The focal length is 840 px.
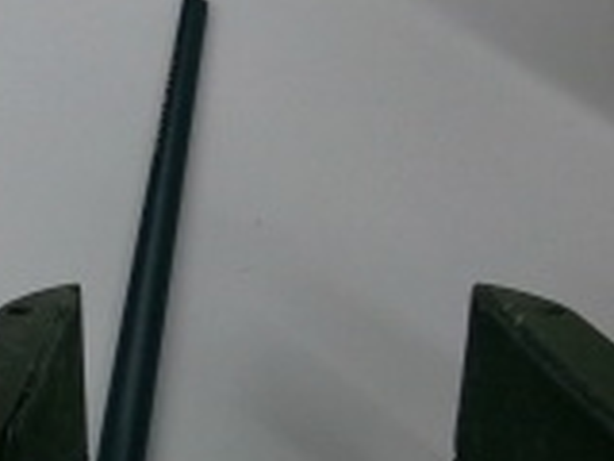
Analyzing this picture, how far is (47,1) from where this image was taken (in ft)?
0.56

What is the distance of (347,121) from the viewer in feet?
0.54

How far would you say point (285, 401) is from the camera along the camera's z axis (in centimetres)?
14.5

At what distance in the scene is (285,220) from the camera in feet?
0.52

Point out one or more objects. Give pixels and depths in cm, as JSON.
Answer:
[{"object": "paintbrush", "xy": [143, 316], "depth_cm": 14.7}]

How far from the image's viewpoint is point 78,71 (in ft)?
0.54

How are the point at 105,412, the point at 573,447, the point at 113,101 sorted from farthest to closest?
the point at 113,101
the point at 105,412
the point at 573,447

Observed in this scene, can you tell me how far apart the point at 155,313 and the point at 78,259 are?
0.02 meters

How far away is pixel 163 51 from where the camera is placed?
0.17 metres

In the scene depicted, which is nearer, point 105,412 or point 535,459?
point 535,459

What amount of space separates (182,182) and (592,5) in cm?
8.9

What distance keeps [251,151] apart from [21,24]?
0.180 feet

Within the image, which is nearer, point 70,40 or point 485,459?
point 485,459

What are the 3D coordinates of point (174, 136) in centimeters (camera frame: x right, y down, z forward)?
(-2.6, -1.8, 16.0)

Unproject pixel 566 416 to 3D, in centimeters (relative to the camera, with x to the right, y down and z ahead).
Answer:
(2.4, 1.8, 8.1)

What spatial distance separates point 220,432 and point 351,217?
0.05 meters

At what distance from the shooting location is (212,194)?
0.16m

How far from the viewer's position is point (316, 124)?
0.539 feet
